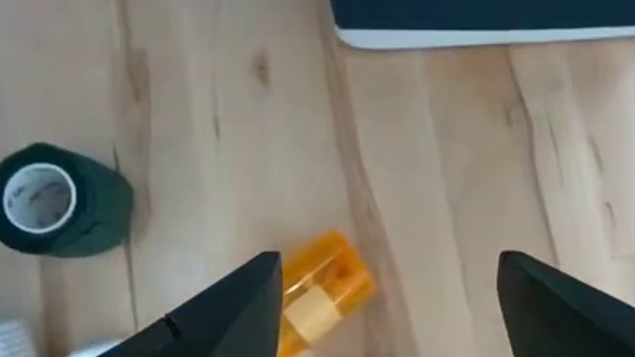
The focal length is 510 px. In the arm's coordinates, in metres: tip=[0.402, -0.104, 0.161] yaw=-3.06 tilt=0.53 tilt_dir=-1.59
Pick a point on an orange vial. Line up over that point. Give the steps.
Orange vial: at (313, 291)
Spot straight below the gripper: (361, 281)
Gap right in the picture ≈ -0.022 m
Gap up in the picture ≈ -0.005 m
Picture right, in the arm's axes = (cos(yaw), sin(yaw)) = (cos(-3.06), sin(-3.06)) = (-0.997, -0.082)
Picture up, in the arm's axes = (-sin(yaw), cos(yaw)) = (0.082, -0.997)
Move = gap right * picture right + gap up * picture up = -0.022 * (-0.997, -0.082) + (-0.005) * (0.082, -0.997) = (0.022, 0.007) m
New position = tip + move = (0.402, -0.104) + (0.022, 0.007) = (0.424, -0.097) m
Distance to move = sqrt(0.022^2 + 0.007^2) = 0.023 m
Already lined up (within 0.02 m)? 0.023 >= 0.02, so no
